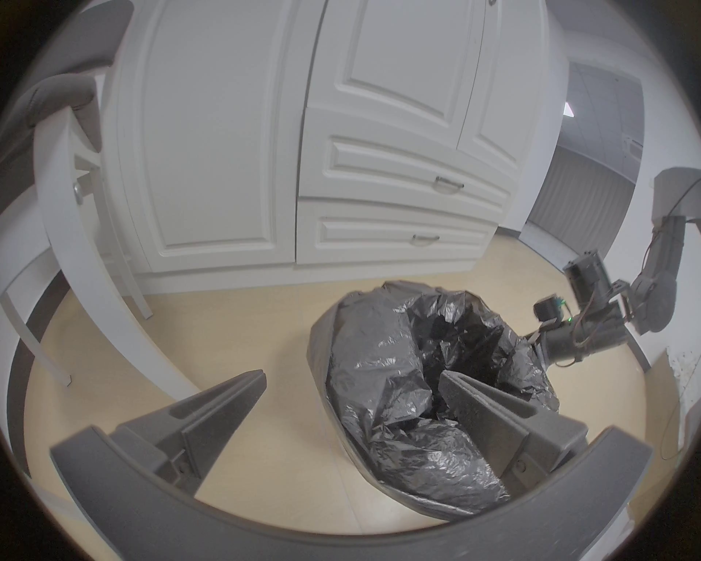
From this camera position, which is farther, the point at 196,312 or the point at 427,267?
the point at 427,267

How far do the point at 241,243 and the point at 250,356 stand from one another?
25.9 cm

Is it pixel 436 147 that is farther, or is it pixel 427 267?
pixel 427 267

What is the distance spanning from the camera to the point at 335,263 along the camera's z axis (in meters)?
0.543

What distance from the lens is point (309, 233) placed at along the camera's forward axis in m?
0.450

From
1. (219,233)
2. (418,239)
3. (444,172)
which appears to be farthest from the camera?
(418,239)

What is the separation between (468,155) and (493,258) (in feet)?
2.828

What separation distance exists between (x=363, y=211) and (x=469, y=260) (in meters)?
0.584

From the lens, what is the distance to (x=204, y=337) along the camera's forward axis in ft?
1.165

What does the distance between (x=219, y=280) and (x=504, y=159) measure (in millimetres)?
973

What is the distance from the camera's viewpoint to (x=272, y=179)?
34.1 cm

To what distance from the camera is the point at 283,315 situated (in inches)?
17.89

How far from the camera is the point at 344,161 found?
355mm

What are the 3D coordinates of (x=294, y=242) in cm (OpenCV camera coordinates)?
(-13.8, -9.6, 45.4)

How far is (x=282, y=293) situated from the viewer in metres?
0.513

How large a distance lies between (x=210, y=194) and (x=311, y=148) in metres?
0.227

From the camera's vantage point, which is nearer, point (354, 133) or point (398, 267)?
point (354, 133)

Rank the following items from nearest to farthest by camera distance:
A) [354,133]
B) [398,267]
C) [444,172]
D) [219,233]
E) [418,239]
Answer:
[354,133] → [219,233] → [444,172] → [418,239] → [398,267]

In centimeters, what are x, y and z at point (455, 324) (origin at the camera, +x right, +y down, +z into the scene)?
(13.9, 5.8, 22.7)

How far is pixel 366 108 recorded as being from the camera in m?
0.299

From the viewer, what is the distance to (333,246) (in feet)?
1.627

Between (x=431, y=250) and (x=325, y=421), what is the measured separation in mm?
590

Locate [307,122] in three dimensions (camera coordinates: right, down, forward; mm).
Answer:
(-80, -298, 285)
